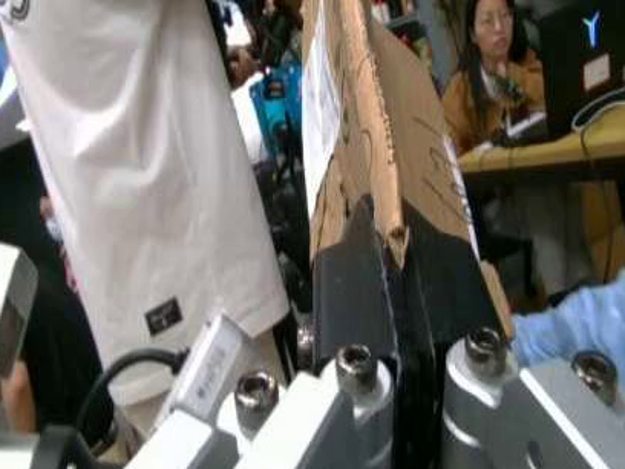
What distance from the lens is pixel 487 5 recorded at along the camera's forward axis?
1.710 m

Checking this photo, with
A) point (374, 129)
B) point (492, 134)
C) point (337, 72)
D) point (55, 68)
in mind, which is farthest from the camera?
point (492, 134)

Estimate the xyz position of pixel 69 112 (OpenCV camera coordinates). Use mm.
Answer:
(-334, -127, 693)

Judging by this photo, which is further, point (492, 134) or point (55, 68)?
point (492, 134)

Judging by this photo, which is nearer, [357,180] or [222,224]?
[357,180]

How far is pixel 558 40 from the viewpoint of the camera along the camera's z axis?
1.290 meters

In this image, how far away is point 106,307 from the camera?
0.723m

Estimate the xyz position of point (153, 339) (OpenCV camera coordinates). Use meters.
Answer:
(-0.223, 0.111, 0.713)

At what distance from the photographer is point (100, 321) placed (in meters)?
0.734

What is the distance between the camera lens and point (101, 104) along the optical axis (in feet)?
2.246

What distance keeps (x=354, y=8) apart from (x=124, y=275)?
0.632 meters

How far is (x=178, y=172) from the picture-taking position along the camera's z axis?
68.6 centimetres

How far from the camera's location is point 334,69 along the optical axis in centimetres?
16.6

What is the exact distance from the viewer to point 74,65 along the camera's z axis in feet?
2.232

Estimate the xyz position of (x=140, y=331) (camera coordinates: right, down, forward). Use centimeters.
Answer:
(-24.4, 10.4, 71.9)

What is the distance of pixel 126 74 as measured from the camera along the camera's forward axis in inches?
26.71

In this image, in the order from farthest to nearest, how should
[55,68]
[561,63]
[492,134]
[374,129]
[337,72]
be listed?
[492,134]
[561,63]
[55,68]
[337,72]
[374,129]

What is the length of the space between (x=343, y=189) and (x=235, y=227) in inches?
22.10

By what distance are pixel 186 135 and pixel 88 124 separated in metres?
0.132

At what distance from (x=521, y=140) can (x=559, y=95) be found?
0.173 metres

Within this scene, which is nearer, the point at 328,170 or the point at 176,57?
the point at 328,170

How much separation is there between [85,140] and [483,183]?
4.181 feet

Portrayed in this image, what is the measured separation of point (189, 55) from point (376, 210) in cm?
62.6
